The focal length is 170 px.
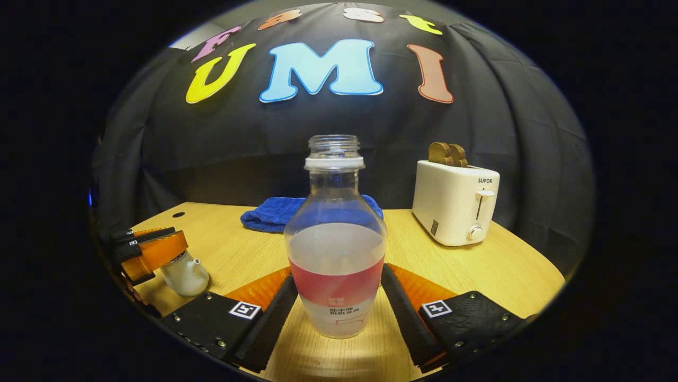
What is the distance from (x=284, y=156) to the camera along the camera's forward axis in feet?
1.46

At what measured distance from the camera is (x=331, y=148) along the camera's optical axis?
3.18 inches

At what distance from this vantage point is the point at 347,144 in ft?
0.27

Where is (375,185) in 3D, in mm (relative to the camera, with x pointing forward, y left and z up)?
(472, -100, 32)

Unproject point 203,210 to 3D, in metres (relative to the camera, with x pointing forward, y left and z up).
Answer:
(0.451, 0.486, -0.062)

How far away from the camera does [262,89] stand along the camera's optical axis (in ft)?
1.22

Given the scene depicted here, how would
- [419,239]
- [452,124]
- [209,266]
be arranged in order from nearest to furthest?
[209,266]
[419,239]
[452,124]

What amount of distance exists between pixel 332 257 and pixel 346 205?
3.2 cm

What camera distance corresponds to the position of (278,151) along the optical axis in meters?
0.44

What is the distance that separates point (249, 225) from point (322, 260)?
1.119 feet

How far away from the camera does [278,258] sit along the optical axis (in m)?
0.26

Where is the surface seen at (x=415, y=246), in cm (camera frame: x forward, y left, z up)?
(28.4, -14.3, -10.9)

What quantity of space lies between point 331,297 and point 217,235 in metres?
0.36

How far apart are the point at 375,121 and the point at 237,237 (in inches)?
18.86

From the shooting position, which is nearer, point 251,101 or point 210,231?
point 210,231

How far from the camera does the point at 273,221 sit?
1.125 feet

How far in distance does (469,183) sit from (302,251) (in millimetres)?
265

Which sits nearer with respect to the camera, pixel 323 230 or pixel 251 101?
pixel 323 230

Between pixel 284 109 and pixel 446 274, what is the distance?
557 mm

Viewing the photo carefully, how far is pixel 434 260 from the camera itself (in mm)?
233

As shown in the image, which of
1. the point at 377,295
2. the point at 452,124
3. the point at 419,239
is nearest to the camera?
the point at 377,295

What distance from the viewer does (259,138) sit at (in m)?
0.42
